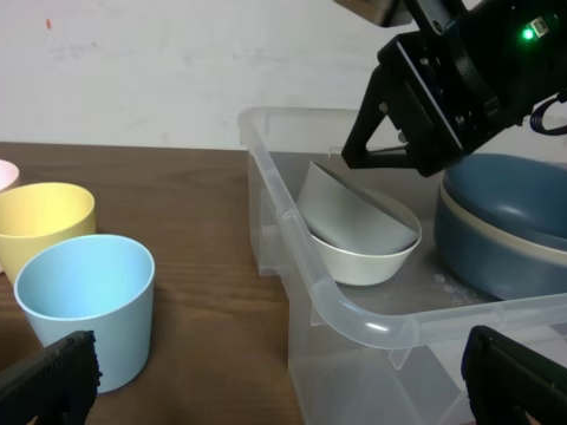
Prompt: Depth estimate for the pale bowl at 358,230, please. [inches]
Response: 13.3 inches.

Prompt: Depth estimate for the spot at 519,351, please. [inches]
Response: 3.3 inches.

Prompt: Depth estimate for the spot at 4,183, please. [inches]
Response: 12.8 inches.

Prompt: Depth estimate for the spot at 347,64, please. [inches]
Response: 22.0 inches.

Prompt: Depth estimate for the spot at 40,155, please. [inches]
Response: 20.9 inches.

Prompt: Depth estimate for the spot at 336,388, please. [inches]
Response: 8.4 inches.

